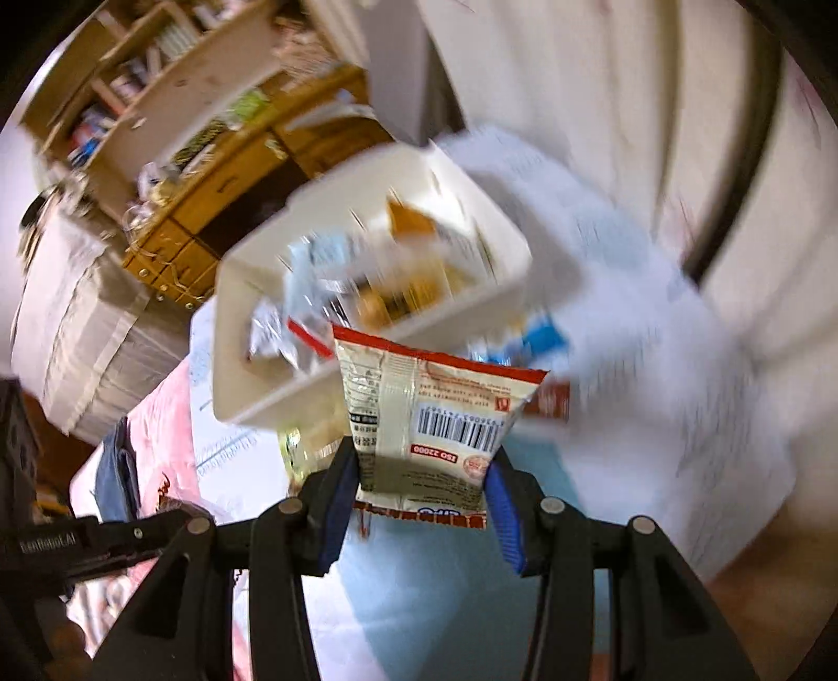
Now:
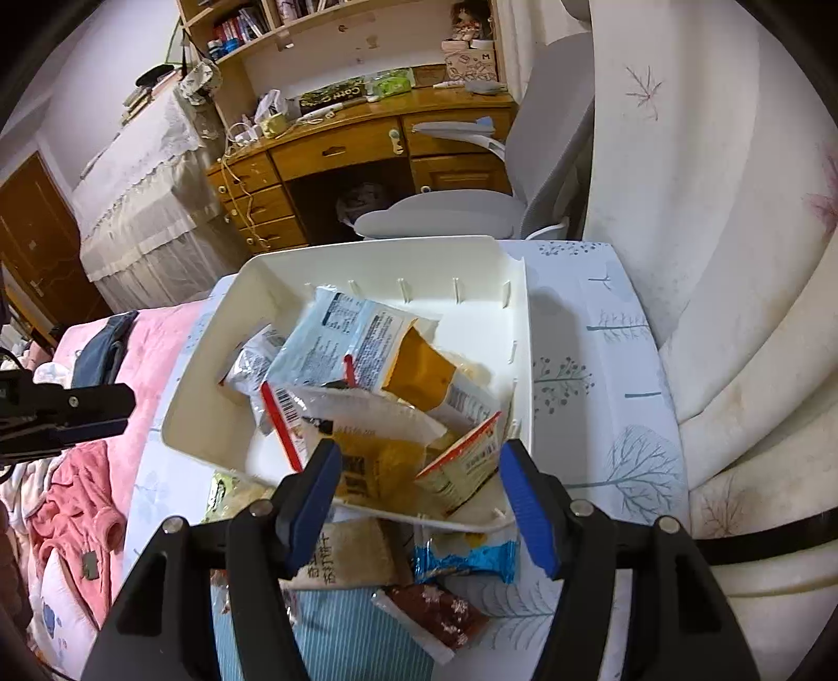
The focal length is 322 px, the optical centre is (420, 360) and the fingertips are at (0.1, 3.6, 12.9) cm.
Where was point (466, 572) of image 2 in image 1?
[531, 352]
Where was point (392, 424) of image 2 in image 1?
[412, 253]
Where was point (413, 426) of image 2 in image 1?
[427, 248]
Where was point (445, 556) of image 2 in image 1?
[506, 345]
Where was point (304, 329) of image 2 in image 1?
[299, 275]
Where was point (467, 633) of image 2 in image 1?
[566, 396]
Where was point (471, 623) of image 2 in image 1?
[564, 387]
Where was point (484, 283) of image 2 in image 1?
[414, 181]
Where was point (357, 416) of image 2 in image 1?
[384, 260]
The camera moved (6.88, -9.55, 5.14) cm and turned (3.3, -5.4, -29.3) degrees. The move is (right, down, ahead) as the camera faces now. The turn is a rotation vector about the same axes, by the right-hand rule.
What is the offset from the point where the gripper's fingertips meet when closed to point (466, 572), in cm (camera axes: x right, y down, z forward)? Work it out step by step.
Same point in image 1: (531, 352)
Lens distortion: too large to triangulate
Estimated depth: about 20.2 cm
Right of the camera: about 3.5 cm
Down from the camera: about 16.0 cm
Offset = (right, down, depth) - fingertips = (3.5, 16.0, 20.2) - (0.1, 3.6, 12.9) = (3.4, 12.4, 7.3) cm
Between the fingers? no
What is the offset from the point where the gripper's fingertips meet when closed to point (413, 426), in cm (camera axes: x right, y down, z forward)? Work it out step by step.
Same point in image 1: (427, 248)
Lens distortion: small
Corrected for the turn = (427, 248) rotated by (-3.3, 5.4, 29.3) degrees = (505, 291)
Shift in y = 291 - 426 = -135 px
Pixels from centre = 291 - 360 = -69 px
Depth = (focal length * move down - pixels from centre * move ahead) / shift = (322 * (-9.55) - (-69) * 5.14) / (-135) = (-3075.1 - (-354.66)) / (-135) = -2720.44 / (-135) = 20.2 cm
Right of the camera = (x - centre x) * depth / focal length = (413 - 420) * 20.2 / 322 = -0.4 cm
Down from the camera = (y - centre y) * depth / focal length = (426 - 360) * 20.2 / 322 = 4.1 cm
Offset = (right, down, depth) - fingertips = (-0.4, 4.1, 20.2) - (0.1, 3.6, 12.9) = (-0.5, 0.5, 7.3) cm
Between the fingers? no
